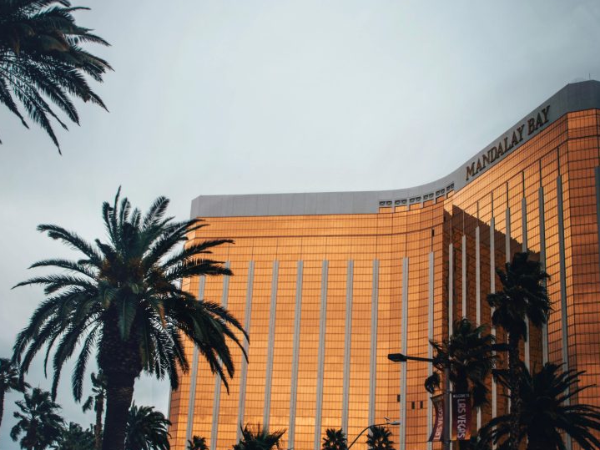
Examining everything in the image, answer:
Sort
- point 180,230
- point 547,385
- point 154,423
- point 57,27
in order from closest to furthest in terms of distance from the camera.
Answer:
1. point 57,27
2. point 180,230
3. point 547,385
4. point 154,423

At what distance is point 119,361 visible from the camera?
35.5 meters

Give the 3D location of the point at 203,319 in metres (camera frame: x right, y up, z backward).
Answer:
(-4.23, -4.13, -36.55)

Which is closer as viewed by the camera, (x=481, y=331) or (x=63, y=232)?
(x=63, y=232)

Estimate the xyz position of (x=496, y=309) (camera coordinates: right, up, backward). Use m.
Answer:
(12.74, -5.46, -54.06)

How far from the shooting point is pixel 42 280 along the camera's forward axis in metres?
36.8

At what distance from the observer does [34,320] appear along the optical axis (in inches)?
1380

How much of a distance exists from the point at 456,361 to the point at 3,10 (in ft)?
105

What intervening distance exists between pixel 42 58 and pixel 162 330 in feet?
40.9

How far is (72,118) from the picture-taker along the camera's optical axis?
35.6 m

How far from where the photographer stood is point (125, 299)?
3518cm

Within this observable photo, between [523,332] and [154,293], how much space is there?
85.9 feet

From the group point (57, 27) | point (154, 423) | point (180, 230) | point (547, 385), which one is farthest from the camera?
point (154, 423)

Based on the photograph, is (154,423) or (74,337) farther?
(154,423)

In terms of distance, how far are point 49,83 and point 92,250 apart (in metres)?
7.72

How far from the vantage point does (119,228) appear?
38.6 meters

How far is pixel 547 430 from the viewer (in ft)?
158

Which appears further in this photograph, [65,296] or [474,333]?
[474,333]

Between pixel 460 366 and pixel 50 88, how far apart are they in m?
28.8

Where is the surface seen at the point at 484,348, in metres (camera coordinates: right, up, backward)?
(10.96, -7.35, -49.61)

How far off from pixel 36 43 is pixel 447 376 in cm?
2443

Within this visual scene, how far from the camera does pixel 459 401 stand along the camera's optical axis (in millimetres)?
35741

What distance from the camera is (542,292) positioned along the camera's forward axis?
5414 cm
